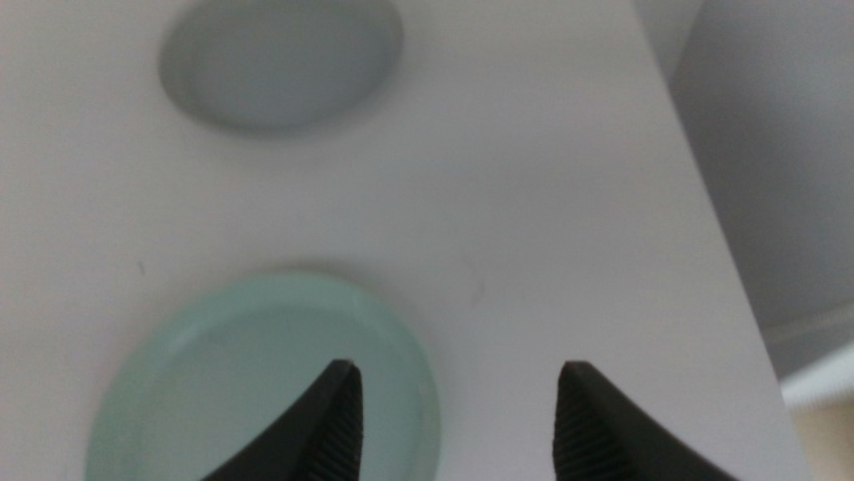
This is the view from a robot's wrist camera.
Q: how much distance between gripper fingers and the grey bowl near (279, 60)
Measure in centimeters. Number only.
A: 39.3
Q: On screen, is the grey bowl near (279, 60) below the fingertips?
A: no
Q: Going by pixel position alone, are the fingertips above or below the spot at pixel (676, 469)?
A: above
